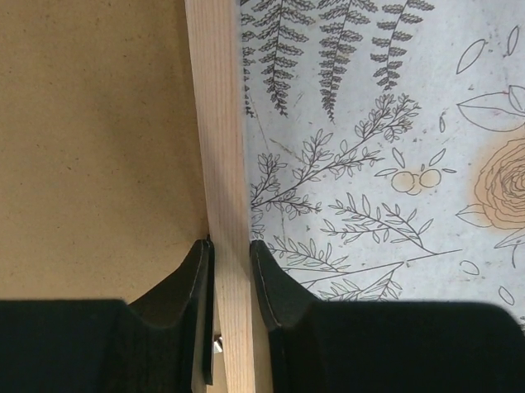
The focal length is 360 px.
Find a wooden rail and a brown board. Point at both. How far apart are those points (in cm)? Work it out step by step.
Wooden rail: at (221, 120), depth ≈ 13.4 cm
Brown board: at (35, 137), depth ≈ 14.1 cm
Difference in the image plane ≈ 7.5 cm
Depth difference = 14.1 - 13.4 = 0.7 cm
Straight-line distance = √(difference in the image plane² + depth difference²) = √(7.5² + 0.7²) = 7.5 cm
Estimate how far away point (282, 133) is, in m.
0.139
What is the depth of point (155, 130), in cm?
13.7
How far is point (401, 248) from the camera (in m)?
0.156
